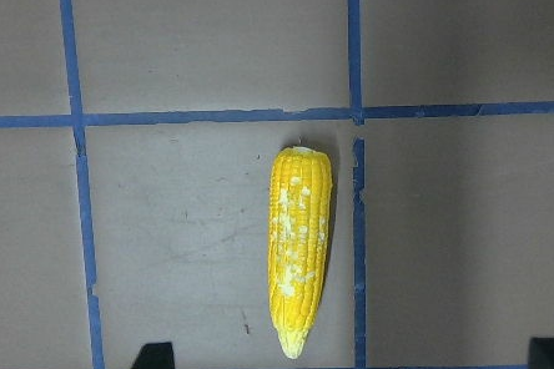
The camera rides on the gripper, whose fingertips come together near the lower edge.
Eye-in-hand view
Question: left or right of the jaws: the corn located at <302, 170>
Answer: Left

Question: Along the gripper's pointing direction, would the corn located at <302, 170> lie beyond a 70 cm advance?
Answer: No

